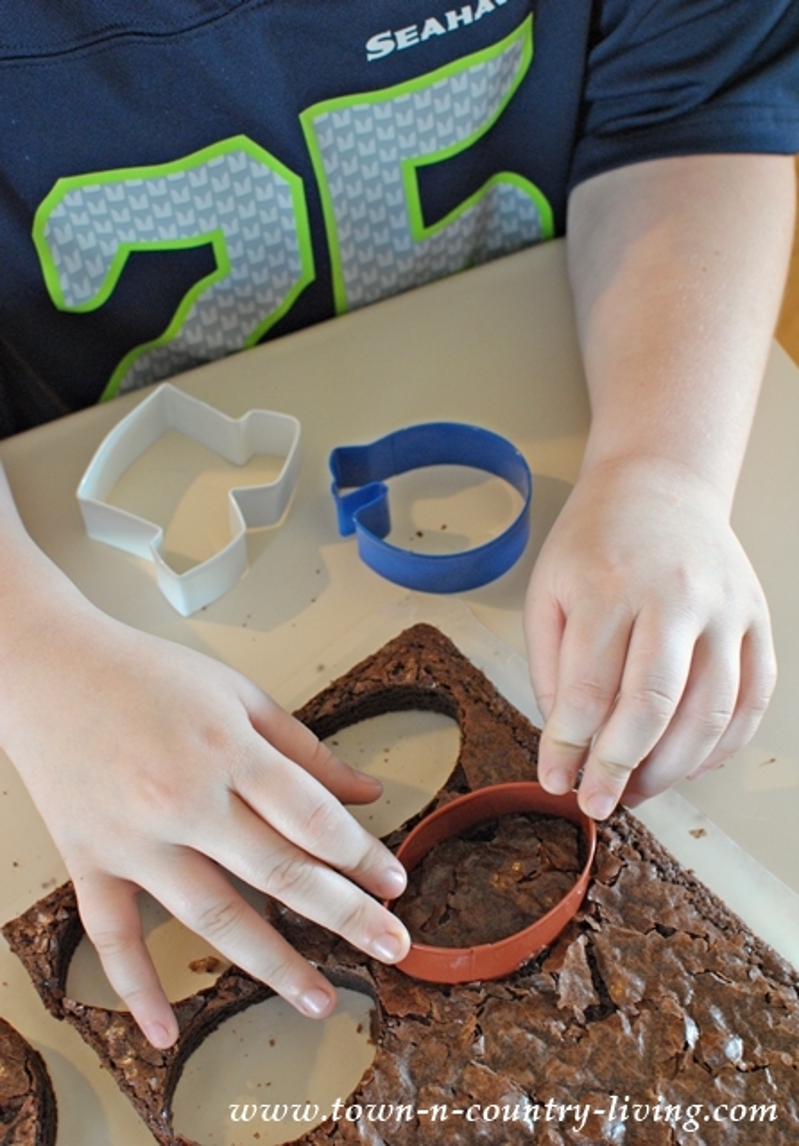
The image puts the round cookie cutter near (522, 939) at a depth of 20 inches.
The real-world width of the blue cookie cutter near (416, 455) is close to 3 inches.
A grasp on the white cookie cutter near (240, 498) requires a jaw opening of about 3 inches.
In camera coordinates, the blue cookie cutter near (416, 455) has a depth of 25 inches.
The true width of the round cookie cutter near (522, 939) is 3 inches.
